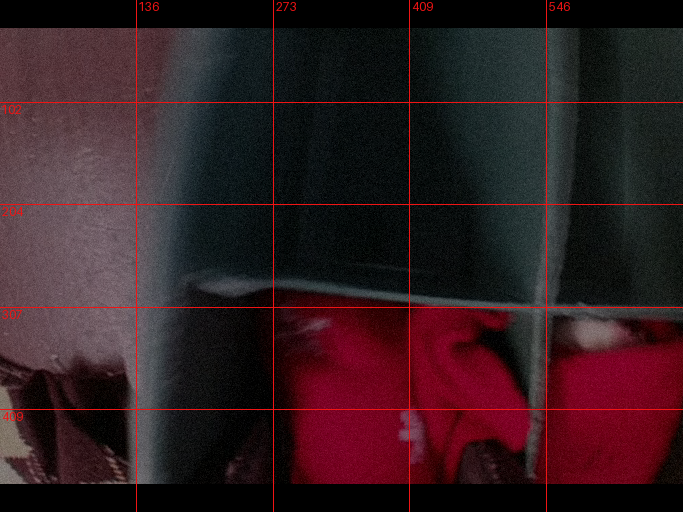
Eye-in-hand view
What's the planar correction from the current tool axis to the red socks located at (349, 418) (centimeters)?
Left by 0.3 centimeters; up by 1.9 centimeters

